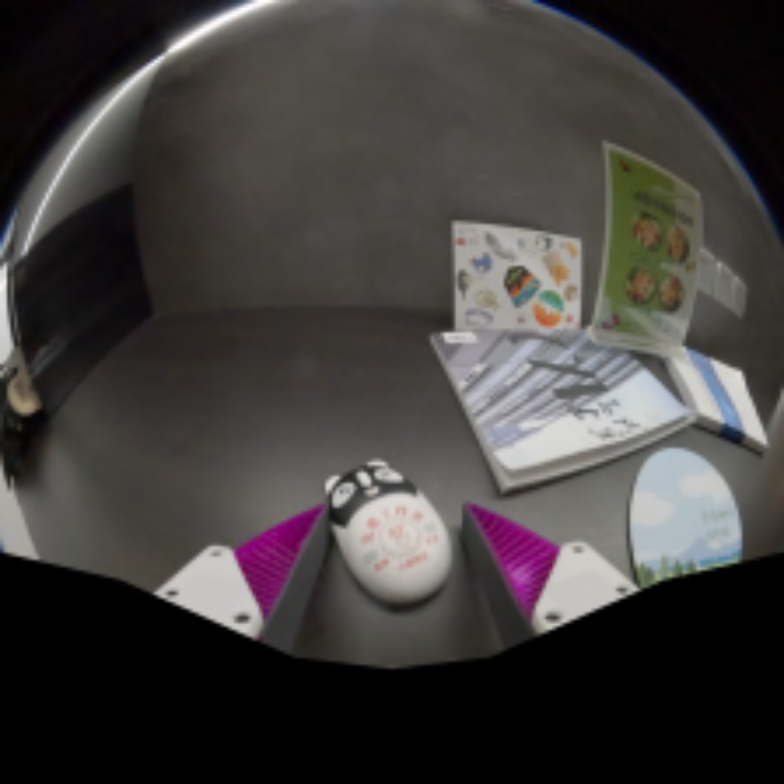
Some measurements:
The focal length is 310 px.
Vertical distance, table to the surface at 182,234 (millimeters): 180
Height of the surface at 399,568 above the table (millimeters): 50
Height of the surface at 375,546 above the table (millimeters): 53
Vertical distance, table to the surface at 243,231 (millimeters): 151
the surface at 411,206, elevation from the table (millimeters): 166
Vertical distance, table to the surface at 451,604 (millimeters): 0
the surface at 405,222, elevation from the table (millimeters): 142
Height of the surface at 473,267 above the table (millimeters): 89
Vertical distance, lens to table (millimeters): 194
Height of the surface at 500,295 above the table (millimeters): 53
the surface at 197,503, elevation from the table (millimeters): 0
